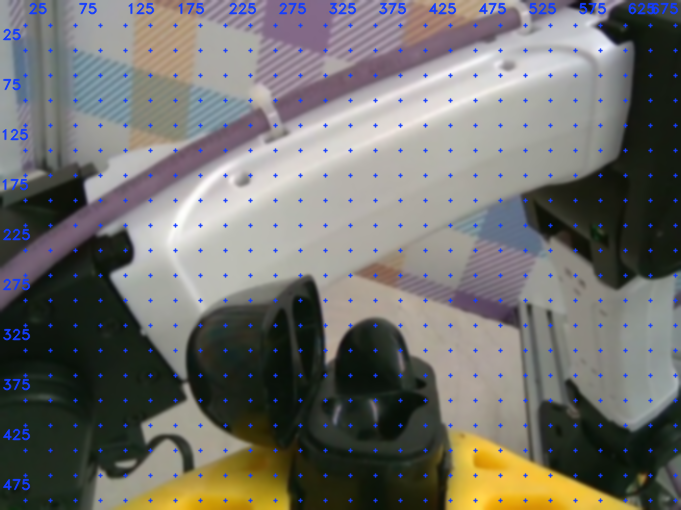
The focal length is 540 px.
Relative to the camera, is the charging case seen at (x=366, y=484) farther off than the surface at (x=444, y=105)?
No
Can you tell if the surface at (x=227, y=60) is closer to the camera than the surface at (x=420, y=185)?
No
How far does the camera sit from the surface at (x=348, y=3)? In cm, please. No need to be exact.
Around 66 centimetres
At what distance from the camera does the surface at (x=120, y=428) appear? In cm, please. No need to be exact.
Around 17 centimetres
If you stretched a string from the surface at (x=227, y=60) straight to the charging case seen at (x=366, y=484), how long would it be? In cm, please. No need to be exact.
Around 74 centimetres
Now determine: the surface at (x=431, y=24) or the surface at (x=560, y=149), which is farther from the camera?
The surface at (x=431, y=24)
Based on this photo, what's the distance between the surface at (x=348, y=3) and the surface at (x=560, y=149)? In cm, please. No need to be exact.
Around 55 centimetres
